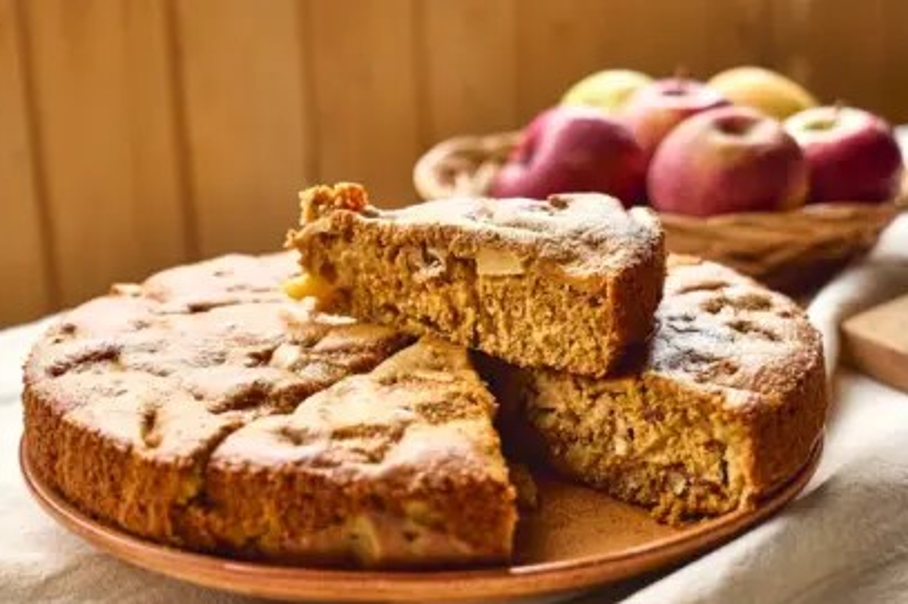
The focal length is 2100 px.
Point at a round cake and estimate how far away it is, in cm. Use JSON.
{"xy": [398, 415], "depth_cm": 65.8}
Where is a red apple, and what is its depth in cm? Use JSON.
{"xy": [728, 166], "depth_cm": 86.8}
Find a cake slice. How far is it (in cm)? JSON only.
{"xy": [489, 270], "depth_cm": 71.4}
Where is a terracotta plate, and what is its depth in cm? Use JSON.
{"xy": [538, 562], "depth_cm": 65.6}
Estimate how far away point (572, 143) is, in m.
0.889
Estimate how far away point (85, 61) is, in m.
0.963
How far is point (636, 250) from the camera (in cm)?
70.2
